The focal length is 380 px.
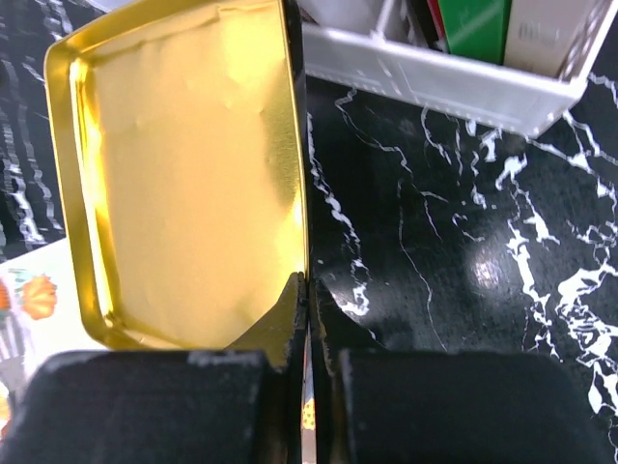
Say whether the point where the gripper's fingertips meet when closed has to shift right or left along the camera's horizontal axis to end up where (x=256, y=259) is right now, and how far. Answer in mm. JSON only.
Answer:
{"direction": "left", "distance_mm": 25}

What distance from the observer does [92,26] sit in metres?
0.199

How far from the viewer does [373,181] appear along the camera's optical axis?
256 millimetres

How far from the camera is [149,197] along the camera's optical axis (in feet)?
0.696

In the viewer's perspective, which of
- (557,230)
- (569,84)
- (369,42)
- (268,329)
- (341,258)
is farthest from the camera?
(341,258)

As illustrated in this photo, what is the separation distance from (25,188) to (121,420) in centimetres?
46.1

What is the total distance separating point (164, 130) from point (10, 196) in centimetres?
31.7

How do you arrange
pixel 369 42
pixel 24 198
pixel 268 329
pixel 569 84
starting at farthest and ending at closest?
pixel 24 198
pixel 369 42
pixel 569 84
pixel 268 329

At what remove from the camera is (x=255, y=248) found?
178 millimetres

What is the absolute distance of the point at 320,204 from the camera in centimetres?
27.1

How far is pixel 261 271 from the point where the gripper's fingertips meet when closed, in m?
0.036

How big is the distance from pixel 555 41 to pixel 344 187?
15.0 centimetres

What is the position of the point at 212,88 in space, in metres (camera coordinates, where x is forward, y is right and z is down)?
(0.178, -0.047, -0.070)

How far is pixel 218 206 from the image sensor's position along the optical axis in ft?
0.615

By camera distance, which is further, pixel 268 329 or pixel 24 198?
pixel 24 198

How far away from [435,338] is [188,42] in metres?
0.225

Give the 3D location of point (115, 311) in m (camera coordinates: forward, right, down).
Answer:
(0.242, -0.127, 0.049)

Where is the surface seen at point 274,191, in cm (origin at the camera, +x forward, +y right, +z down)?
(16.7, -1.7, -1.9)

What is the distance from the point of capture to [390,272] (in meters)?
0.257

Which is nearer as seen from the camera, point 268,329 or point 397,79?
point 268,329

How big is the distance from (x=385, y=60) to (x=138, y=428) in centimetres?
18.2

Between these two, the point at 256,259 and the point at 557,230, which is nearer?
the point at 256,259

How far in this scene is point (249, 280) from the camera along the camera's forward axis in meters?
0.183

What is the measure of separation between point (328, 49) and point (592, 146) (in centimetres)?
15.6

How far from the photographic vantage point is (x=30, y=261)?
381 millimetres

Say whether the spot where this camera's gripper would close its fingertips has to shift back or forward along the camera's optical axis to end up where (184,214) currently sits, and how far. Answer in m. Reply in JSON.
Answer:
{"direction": "forward", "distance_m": 0.051}

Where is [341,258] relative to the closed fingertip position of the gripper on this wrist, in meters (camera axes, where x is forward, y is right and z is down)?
(0.119, 0.022, -0.004)
